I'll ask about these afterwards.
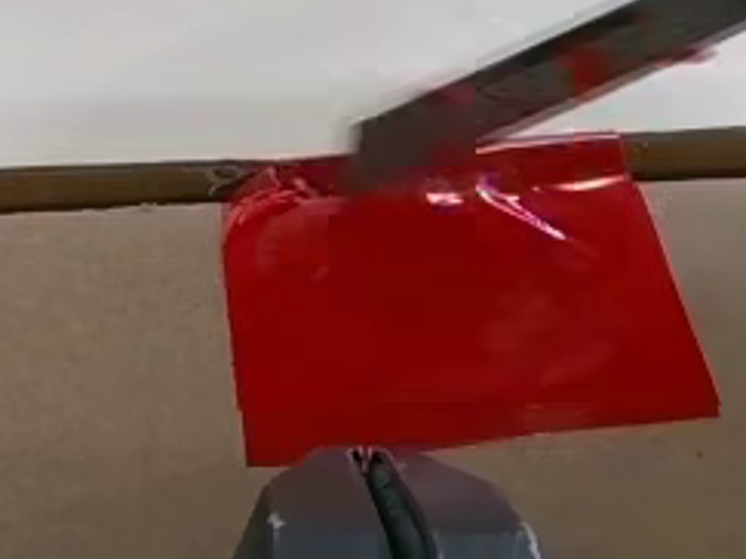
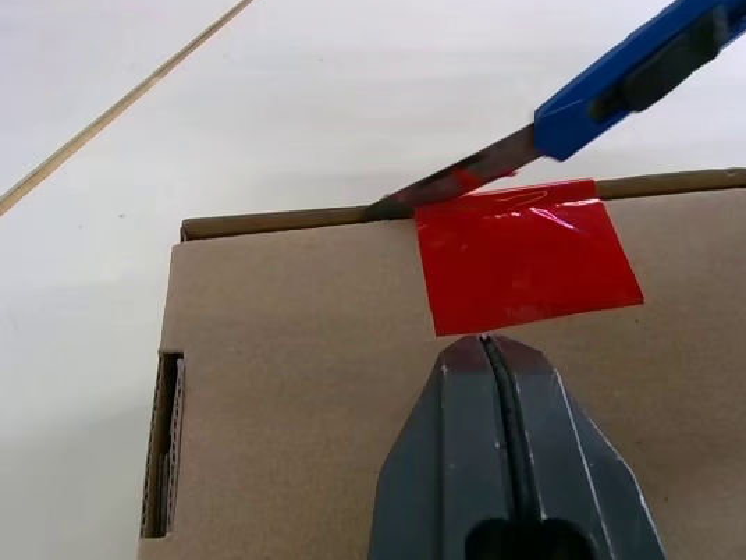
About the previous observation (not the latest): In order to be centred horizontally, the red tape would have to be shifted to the left.
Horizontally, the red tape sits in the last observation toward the right.
